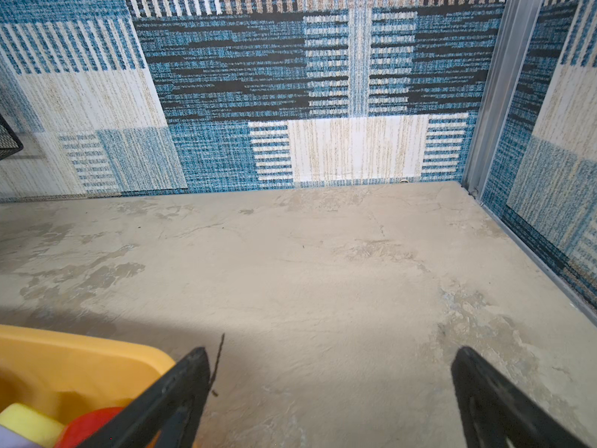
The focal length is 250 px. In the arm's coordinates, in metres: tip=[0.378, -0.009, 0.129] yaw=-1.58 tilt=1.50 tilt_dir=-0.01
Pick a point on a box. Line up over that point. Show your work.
Box: at (55, 360)
Going straight down, the gripper lands: below the image
Gap right in the image ≈ -0.180 m
Gap up in the image ≈ 0.038 m
Image right, in the arm's axes = (cos(yaw), sin(yaw)) = (cos(-1.58), sin(-1.58)) = (-0.009, -1.000)
Image up, in the arm's axes = (-sin(yaw), cos(yaw)) = (1.000, -0.009)
Move = gap right · image right + gap up · image up = -0.180 · (-0.009, -1.000) + 0.038 · (1.000, -0.009) = (0.040, 0.180) m
Target = tip + move = (0.378, -0.009) + (0.040, 0.180) = (0.418, 0.171) m
Length of the move = √(0.040² + 0.180²) = 0.184 m
Lined up to begin with (within 0.02 m)? 0.184 ≥ 0.02, so no
